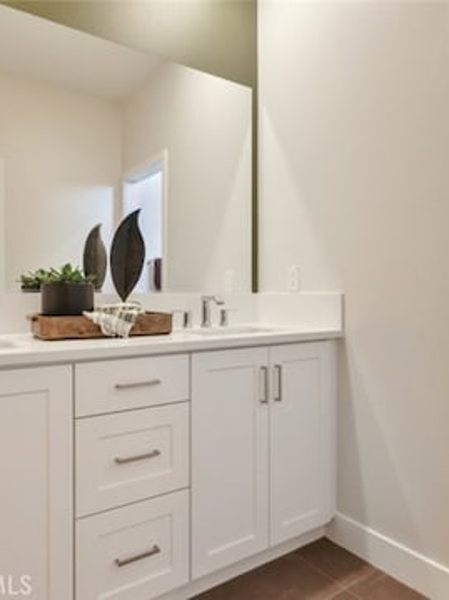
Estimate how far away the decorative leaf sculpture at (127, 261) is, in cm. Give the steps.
Edge pixels: (127, 214), (127, 300)
Physical size ≈ 34.8 cm
Size in pixels = 300 − 214 = 86 px
Focal length ≈ 460 px
Depth = focal length × physical size / size in pixels = 460 × 34.8 / 86 = 186.1 cm
